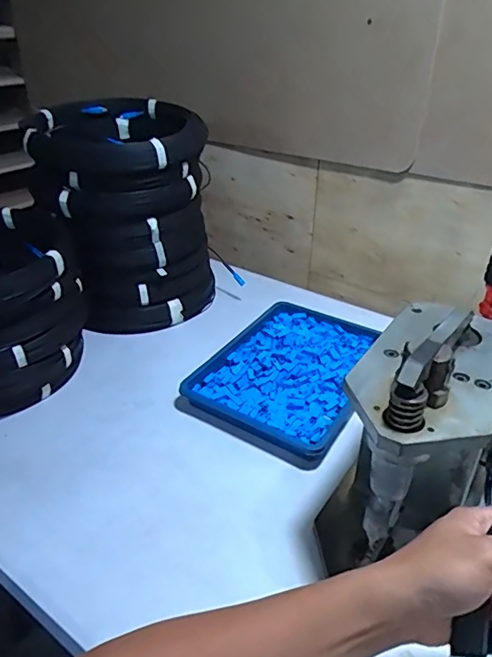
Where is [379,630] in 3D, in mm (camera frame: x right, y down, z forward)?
(93, 210, 354)

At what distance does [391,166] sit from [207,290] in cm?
42.9

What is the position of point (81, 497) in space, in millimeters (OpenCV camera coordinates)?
(-206, 211, 634)

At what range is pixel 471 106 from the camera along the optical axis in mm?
864

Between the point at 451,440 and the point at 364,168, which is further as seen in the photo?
the point at 364,168

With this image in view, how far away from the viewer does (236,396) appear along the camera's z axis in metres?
0.781

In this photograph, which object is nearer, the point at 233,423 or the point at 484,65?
the point at 233,423

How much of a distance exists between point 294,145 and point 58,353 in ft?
2.254

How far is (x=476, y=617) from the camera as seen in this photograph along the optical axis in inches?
14.00

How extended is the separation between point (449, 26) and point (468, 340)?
0.572 metres

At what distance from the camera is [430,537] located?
1.212 feet

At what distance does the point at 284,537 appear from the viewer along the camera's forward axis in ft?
1.920

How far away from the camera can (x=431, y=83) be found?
2.858 ft

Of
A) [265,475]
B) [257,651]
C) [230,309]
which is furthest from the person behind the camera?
[230,309]

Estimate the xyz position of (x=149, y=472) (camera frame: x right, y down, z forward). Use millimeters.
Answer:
(-127, 190, 669)

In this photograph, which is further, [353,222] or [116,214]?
[353,222]

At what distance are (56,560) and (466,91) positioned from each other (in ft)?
3.032

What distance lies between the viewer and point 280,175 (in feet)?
3.772

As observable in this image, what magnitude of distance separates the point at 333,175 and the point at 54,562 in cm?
86.2

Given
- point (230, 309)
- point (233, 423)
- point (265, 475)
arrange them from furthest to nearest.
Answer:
point (230, 309)
point (233, 423)
point (265, 475)

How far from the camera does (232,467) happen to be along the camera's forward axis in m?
0.676

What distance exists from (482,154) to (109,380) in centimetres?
75.0

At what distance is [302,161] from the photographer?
113.6 centimetres
